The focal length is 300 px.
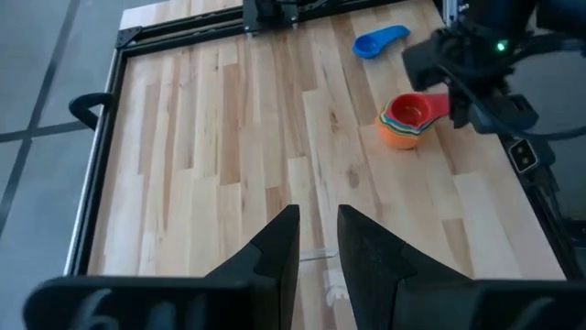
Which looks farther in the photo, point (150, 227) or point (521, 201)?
point (150, 227)

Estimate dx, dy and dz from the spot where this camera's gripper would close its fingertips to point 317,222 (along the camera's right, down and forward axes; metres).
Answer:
(0.027, 0.069, 0.372)

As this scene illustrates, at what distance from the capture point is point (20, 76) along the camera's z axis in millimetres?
2101

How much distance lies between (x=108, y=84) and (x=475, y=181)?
76.9 cm

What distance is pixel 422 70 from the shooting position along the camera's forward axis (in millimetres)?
320

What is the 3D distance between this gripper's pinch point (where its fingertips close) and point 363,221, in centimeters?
2.2

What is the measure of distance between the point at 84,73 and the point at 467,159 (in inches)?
94.52

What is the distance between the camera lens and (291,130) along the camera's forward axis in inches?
22.17

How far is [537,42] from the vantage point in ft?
0.956

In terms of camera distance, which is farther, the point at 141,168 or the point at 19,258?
the point at 19,258

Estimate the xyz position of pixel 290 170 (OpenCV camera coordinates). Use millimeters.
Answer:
(-7, 4, 528)

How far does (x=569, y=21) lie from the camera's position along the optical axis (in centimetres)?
24.2

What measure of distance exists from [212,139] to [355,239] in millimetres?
535

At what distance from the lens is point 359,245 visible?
8.0 cm

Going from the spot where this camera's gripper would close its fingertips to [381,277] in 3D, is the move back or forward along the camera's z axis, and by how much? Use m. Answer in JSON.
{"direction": "back", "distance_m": 0.043}

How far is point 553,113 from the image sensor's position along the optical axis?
131.9cm

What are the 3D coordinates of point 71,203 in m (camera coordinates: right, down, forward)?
(-1.196, 0.195, 1.577)

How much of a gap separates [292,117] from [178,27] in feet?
1.320

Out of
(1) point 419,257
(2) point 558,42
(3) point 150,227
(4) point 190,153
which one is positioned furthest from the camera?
(4) point 190,153

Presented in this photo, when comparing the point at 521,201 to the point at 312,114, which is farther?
the point at 312,114

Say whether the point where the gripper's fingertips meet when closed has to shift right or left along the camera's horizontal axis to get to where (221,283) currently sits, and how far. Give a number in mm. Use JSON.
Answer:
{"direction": "left", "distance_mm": 19}

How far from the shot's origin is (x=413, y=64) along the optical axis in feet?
1.085

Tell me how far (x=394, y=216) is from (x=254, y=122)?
0.312 m

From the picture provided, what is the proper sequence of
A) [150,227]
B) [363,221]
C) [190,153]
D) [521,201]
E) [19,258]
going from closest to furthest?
[363,221], [521,201], [150,227], [190,153], [19,258]

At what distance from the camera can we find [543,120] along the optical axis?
131.6cm

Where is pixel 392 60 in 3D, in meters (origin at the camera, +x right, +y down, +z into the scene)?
(0.198, -0.216, 0.598)

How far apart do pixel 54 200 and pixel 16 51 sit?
1.458 meters
